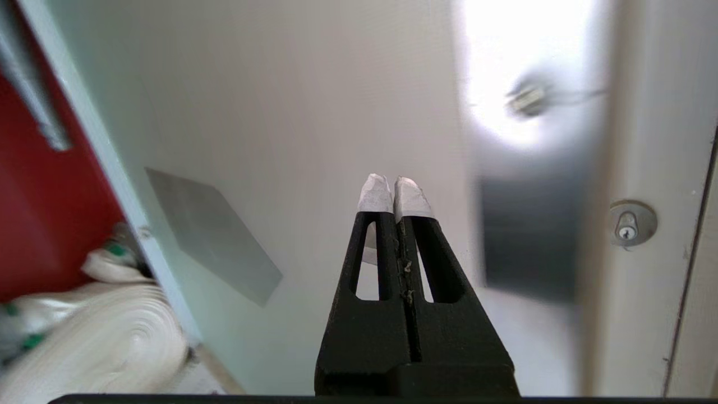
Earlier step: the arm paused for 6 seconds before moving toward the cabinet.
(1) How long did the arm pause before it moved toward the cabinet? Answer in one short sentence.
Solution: The arm paused for 6 seconds.
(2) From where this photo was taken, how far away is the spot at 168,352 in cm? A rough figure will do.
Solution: about 61 cm
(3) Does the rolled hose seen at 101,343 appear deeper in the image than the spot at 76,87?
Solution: yes
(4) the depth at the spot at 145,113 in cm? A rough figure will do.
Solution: about 41 cm
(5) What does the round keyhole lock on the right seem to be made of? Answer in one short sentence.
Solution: The lock seems to be made of metal.
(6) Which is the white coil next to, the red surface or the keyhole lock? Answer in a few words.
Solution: Next to the red surface
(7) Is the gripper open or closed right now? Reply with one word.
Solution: Closed
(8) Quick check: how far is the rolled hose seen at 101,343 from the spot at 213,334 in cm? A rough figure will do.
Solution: about 15 cm
